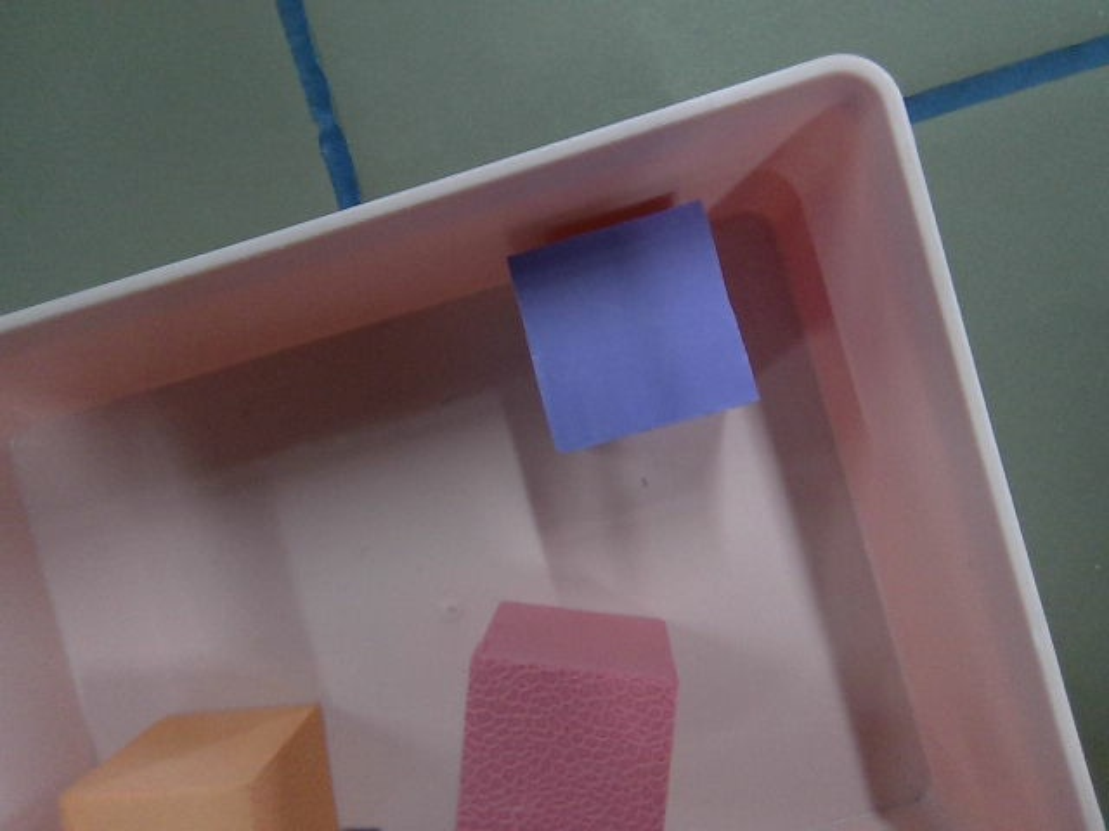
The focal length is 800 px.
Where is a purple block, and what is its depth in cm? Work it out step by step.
Pixel: (629, 319)
Endpoints: (602, 228), (658, 426)
Size in the image = sqrt((658 - 602)^2 + (426 - 228)^2) = 206 px
Real size: about 6.0 cm
Distance = focal length * real size / size in the image = 800 * 6.0 / 206 = 23.3 cm
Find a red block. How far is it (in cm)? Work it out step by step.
Pixel: (572, 700)
Endpoints: (466, 714), (671, 732)
Size in the image = sqrt((671 - 466)^2 + (732 - 714)^2) = 206 px
Real size: about 6.0 cm
Distance = focal length * real size / size in the image = 800 * 6.0 / 206 = 23.3 cm
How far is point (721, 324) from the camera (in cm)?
23.1
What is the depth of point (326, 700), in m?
0.304
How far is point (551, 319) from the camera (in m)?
0.235
